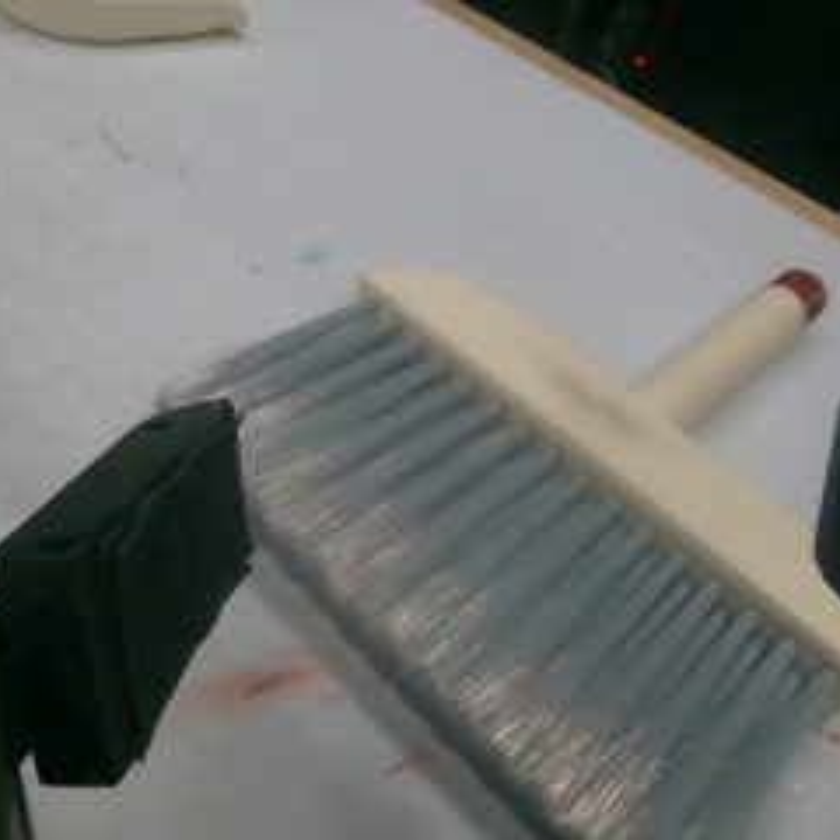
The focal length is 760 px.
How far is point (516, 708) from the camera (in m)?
0.140
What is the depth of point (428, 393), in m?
0.191
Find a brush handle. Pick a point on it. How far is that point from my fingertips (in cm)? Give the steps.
Where the fingertips would meet: pixel (530, 478), depth ≈ 11.2 cm
Brush handle: pixel (722, 358), depth ≈ 24.3 cm
Forward = object depth − fingertip depth = 24.3 − 11.2 = 13.1 cm
Right of the fingertips ≈ 7.2 cm
Down from the fingertips ≈ -2.9 cm
Straight-line distance = √(forward² + right² + down²) = √(13.1² + 7.2² + (-2.9)²) = 15.2 cm
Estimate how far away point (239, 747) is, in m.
0.137
